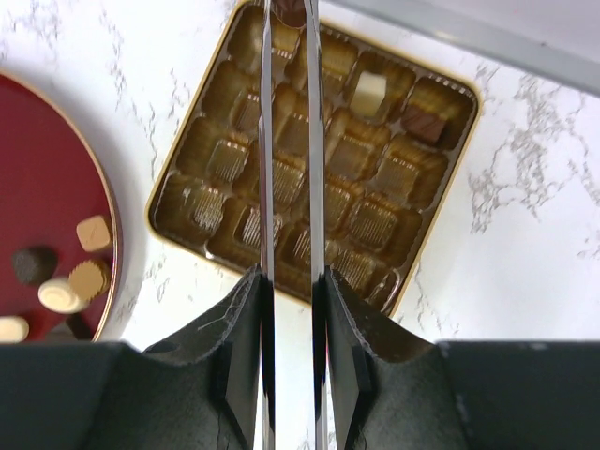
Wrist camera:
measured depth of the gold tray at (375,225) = 291 millimeters.
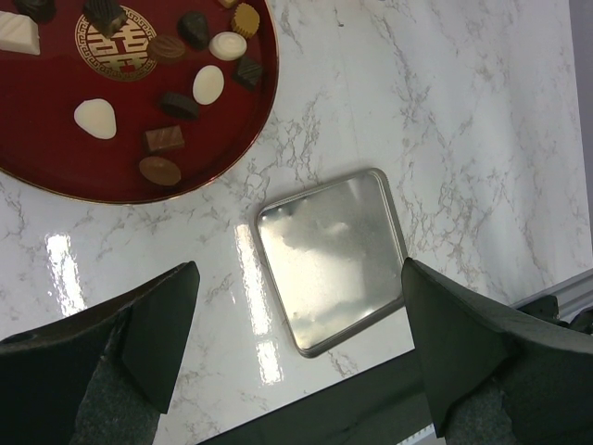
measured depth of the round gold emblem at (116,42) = 333 millimeters.
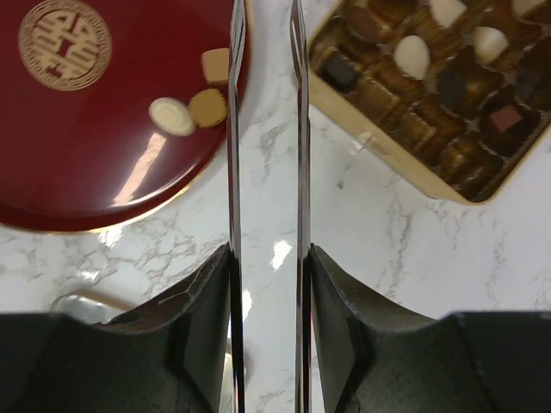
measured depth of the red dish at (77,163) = 279 millimeters.
